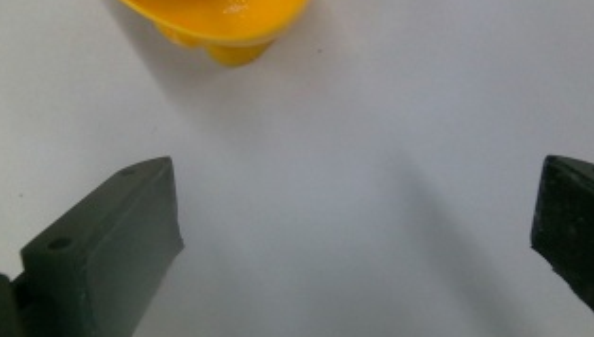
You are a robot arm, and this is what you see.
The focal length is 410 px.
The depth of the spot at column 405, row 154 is 0.159 metres.
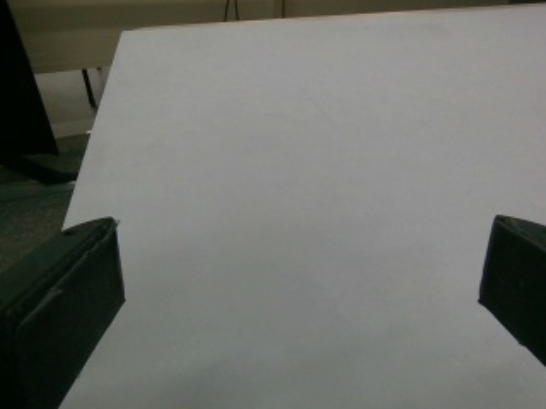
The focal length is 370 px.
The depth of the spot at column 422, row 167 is 0.212 metres.
